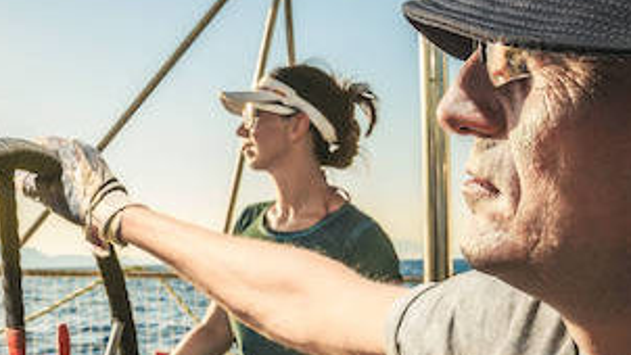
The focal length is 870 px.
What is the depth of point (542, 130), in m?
0.633
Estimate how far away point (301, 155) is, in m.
1.711
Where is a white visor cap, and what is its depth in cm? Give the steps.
Pixel: (281, 105)
Edges: (220, 92), (339, 136)
Apparent size = sqrt((339 - 220)^2 + (136 - 92)^2) = 127 px
Actual size ≈ 25.3 cm
Depth = focal length * actual size / apparent size = 870 * 25.3 / 127 = 173.3 cm
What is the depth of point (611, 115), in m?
0.611
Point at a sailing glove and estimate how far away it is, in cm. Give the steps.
Pixel: (80, 191)
Edges: (40, 143), (124, 243)
Apparent size = sqrt((124 - 40)^2 + (243 - 143)^2) = 131 px
Actual size ≈ 15.6 cm
Depth = focal length * actual size / apparent size = 870 * 15.6 / 131 = 103.6 cm
